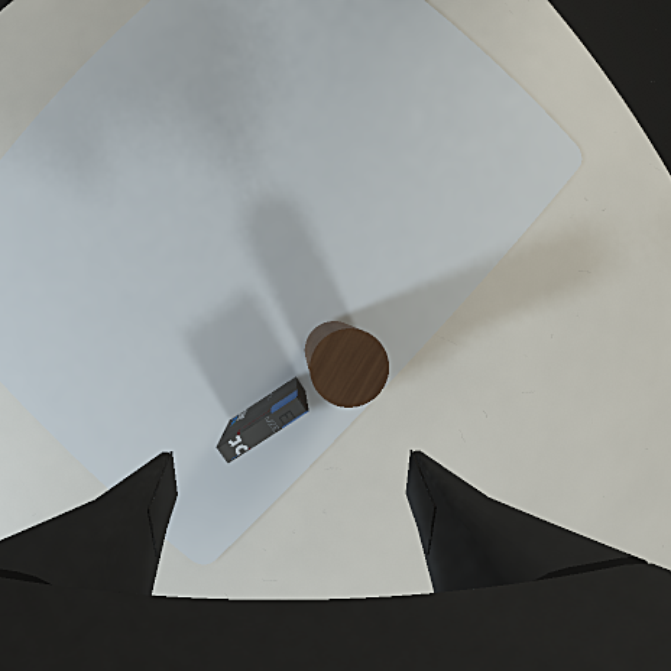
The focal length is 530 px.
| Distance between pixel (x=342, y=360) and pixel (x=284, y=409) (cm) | 3.6cm |
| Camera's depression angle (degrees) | 84 degrees |
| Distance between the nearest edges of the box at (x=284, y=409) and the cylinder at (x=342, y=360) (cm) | 0.8cm |
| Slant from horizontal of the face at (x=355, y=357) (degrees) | 0 degrees |
